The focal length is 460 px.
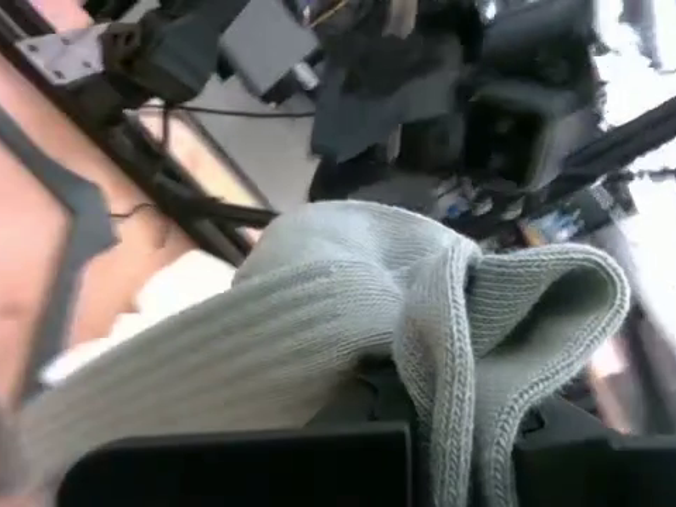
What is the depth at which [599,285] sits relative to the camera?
0.08 m

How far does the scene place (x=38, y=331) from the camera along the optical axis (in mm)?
394

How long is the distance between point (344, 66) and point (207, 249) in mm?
451

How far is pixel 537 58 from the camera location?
0.25 m

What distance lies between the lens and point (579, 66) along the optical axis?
243mm

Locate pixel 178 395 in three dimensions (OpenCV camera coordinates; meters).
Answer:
(-0.037, 0.033, 0.110)

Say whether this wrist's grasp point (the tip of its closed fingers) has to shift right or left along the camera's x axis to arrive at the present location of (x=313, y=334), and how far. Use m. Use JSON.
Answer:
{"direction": "left", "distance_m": 0.027}

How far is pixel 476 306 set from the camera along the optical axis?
0.283 feet

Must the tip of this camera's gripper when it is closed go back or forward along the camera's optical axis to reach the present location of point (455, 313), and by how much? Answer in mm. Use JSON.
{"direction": "back", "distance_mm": 32}

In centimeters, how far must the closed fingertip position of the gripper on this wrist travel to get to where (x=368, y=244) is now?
2.8

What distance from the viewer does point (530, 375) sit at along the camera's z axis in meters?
0.07

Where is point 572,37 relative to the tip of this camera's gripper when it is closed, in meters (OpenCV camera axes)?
(0.106, -0.139, 0.129)

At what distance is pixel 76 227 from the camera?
0.46m

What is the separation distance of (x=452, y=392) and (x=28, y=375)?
1.323 ft

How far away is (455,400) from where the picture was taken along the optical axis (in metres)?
0.07

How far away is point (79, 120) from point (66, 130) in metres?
0.02

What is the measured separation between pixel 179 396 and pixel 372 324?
50 millimetres

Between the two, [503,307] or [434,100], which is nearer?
[503,307]

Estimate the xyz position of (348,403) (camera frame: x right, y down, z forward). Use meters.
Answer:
(0.002, 0.022, 0.068)

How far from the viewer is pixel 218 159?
0.74 m

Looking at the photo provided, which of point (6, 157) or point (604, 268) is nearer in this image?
point (604, 268)

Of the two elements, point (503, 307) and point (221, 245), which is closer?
point (503, 307)

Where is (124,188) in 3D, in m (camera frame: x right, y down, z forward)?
(-0.242, -0.075, 0.547)

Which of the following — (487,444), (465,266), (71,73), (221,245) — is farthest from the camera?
(221,245)

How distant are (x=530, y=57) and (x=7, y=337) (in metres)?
0.42

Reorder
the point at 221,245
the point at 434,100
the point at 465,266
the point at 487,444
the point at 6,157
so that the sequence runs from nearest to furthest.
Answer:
the point at 487,444
the point at 465,266
the point at 434,100
the point at 6,157
the point at 221,245
